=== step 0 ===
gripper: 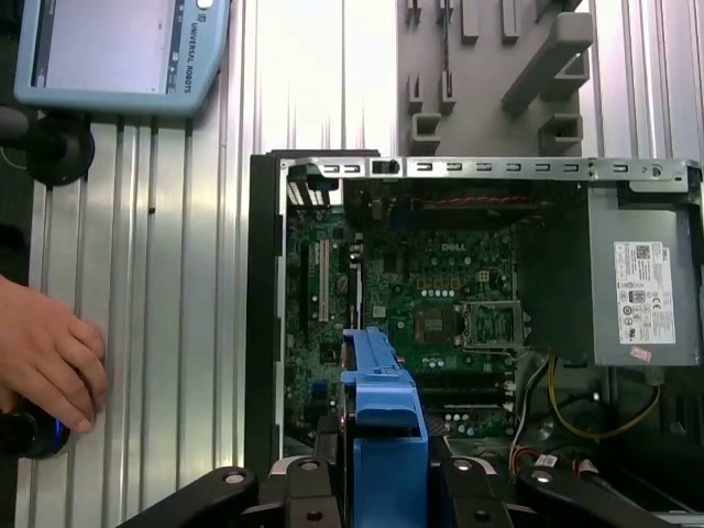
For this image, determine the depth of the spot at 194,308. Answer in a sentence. The camera is separated from the spot at 194,308 by 0.489 m.
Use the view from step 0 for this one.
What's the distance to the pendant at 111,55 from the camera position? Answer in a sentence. The pendant at 111,55 has a depth from the camera of 0.481 m.
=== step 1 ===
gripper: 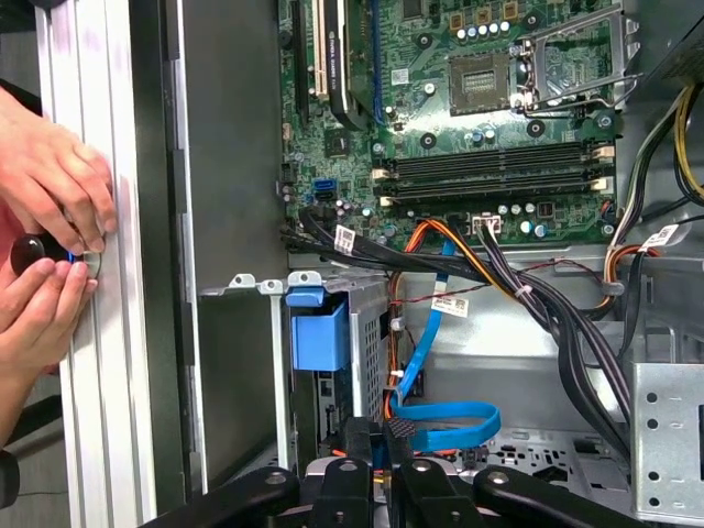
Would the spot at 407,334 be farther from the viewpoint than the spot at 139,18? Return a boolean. True
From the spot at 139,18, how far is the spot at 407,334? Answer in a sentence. distance from the spot at 139,18 to the spot at 407,334 is roughly 0.248 m
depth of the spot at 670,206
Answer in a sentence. The spot at 670,206 has a depth from the camera of 0.287 m.
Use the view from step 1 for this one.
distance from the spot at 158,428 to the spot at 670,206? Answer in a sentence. The straight-line distance between the spot at 158,428 and the spot at 670,206 is 0.341 m.
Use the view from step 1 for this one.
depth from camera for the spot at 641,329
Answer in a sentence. The distance between the lens and the spot at 641,329 is 0.239 m.
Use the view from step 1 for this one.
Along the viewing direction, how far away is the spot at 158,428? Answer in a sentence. Relative to the camera, the spot at 158,428 sits at a depth of 0.220 m.
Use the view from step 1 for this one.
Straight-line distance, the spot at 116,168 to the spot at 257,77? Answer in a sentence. The segment joining the spot at 116,168 and the spot at 257,77 has a length of 0.213 m.
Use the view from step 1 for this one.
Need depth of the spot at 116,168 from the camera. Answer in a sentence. The depth of the spot at 116,168 is 0.446 m.
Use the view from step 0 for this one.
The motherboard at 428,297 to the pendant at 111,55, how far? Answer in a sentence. The direct distance between the motherboard at 428,297 and the pendant at 111,55 works out to 0.442 m.
